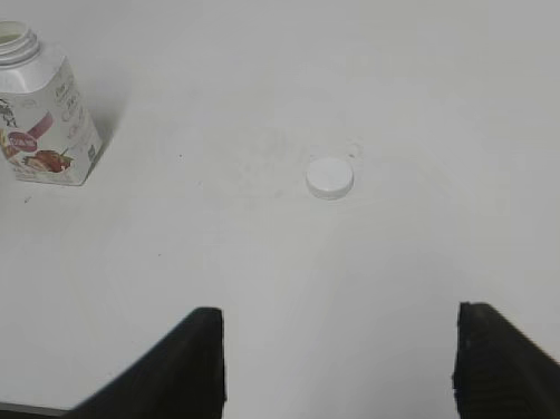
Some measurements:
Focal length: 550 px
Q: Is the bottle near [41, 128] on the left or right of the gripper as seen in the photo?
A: Left.
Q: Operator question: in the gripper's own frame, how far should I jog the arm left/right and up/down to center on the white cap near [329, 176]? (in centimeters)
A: 0.5 centimeters left, 6.4 centimeters down.
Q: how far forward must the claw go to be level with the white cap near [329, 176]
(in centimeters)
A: 30.8 centimeters.
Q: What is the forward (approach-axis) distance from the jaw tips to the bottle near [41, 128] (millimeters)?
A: 282 millimeters.
